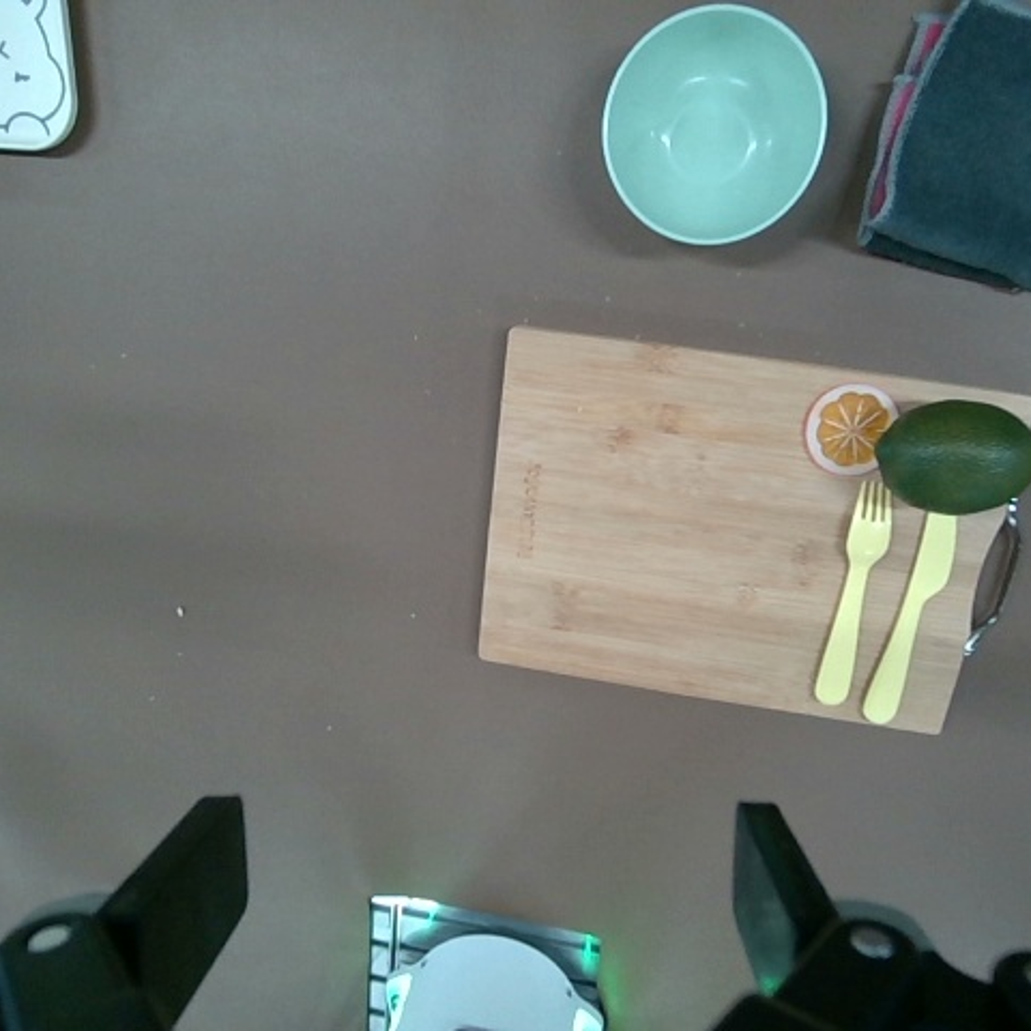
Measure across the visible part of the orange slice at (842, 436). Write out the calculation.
Real size: about 5.7 cm
Edges: (828, 471), (865, 384)
Size in the image = sqrt((865 - 828)^2 + (471 - 384)^2) = 95 px
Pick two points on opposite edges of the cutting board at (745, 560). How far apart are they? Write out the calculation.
Real size: about 23.7 cm
Edges: (725, 700), (774, 360)
Size in the image = sqrt((774 - 725)^2 + (700 - 360)^2) = 344 px
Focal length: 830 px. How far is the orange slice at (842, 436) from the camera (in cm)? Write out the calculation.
Depth = focal length * real size / size in the image = 830 * 5.7 / 95 = 49.8 cm
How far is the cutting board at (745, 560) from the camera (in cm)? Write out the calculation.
Depth = focal length * real size / size in the image = 830 * 23.7 / 344 = 57.2 cm
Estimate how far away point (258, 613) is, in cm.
63.7
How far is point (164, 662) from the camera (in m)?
0.662
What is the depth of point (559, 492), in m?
0.559
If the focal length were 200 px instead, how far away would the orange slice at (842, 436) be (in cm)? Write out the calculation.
Depth = focal length * real size / size in the image = 200 * 5.7 / 95 = 12.0 cm
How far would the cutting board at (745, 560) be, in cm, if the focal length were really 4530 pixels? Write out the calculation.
Depth = focal length * real size / size in the image = 4530 * 23.7 / 344 = 312.1 cm
